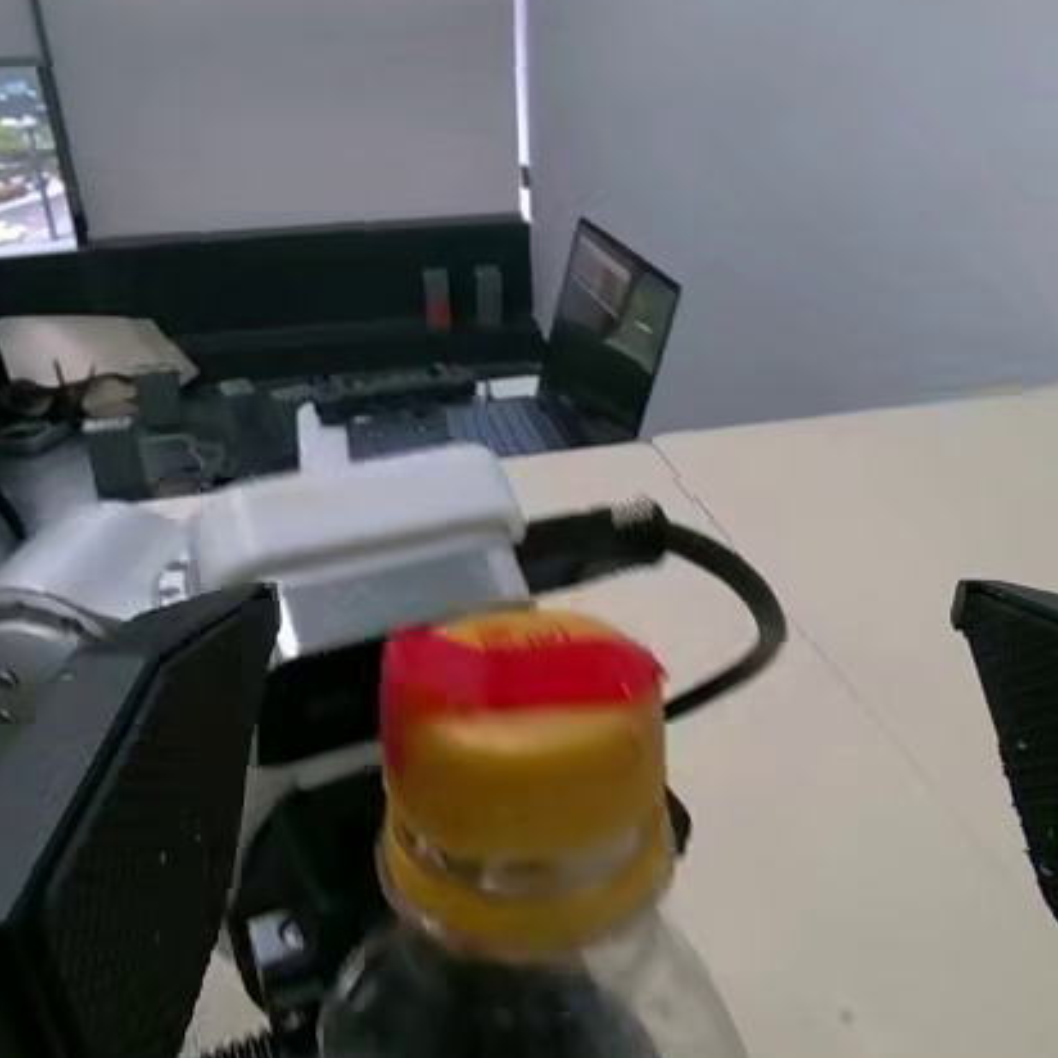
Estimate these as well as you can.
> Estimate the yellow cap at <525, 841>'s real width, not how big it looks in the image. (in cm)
Something like 2.7 cm.
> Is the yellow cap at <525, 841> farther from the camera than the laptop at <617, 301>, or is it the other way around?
I think the laptop.
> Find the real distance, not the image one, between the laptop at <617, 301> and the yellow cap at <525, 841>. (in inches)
roughly 33.5 in
